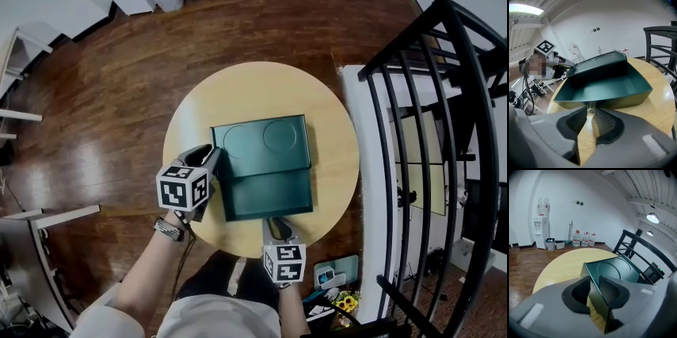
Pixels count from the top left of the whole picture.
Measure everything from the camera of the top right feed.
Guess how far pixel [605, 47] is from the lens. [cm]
139.8 centimeters
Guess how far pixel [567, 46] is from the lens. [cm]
119.4 centimeters
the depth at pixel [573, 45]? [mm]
1228 millimeters
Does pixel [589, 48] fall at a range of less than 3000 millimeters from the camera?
yes
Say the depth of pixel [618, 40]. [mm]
1181 millimeters
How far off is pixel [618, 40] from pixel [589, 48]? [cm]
101.6 centimeters
